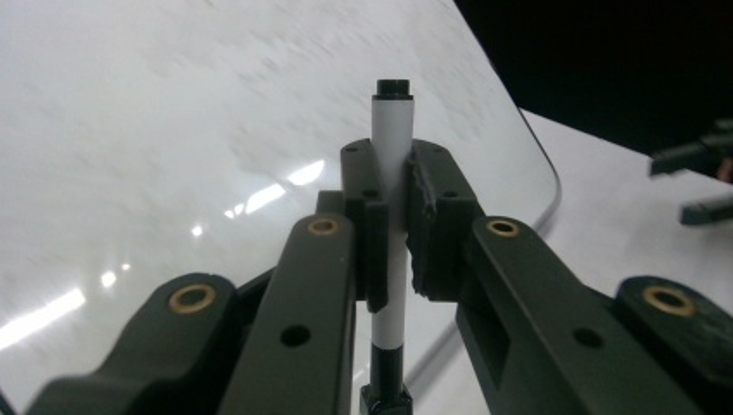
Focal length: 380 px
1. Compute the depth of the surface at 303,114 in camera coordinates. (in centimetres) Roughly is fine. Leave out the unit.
23
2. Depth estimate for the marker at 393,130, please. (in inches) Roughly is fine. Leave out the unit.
4
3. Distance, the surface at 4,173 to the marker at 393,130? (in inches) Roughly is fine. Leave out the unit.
6
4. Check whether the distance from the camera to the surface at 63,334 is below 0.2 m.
yep
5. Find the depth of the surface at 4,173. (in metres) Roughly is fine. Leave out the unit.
0.15
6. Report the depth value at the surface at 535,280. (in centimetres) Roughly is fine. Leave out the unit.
6
